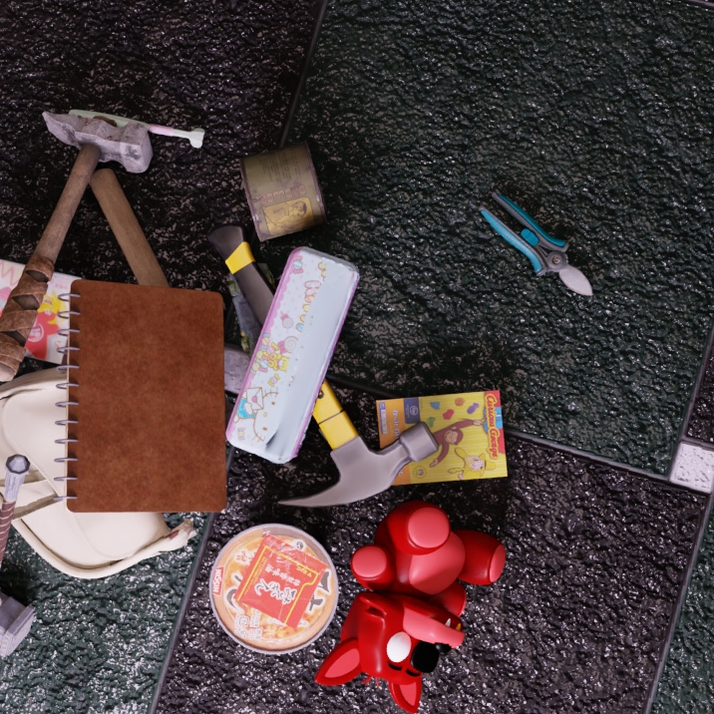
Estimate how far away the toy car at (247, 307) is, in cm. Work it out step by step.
Edge pixels: (232, 273), (251, 353)
Real size ≈ 8.8 cm
Apparent size = √((251 - 232)² + (353 - 273)²) = 82 px
Focal length ≈ 920 px
Depth = focal length · real size / apparent size = 920 · 8.8 / 82 = 98.7 cm
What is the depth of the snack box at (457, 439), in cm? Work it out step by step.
Edge pixels: (379, 444), (503, 433)
Real size ≈ 13.1 cm
Apparent size = √((503 - 379)² + (444 - 433)²) = 124 px
Depth = focal length · real size / apparent size = 920 · 13.1 / 124 = 97.2 cm
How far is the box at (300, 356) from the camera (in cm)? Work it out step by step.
Edge pixels: (328, 255), (256, 455)
Real size ≈ 21.3 cm
Apparent size = √((328 - 256)² + (455 - 255)²) = 213 px
Depth = focal length · real size / apparent size = 920 · 21.3 / 213 = 92.0 cm
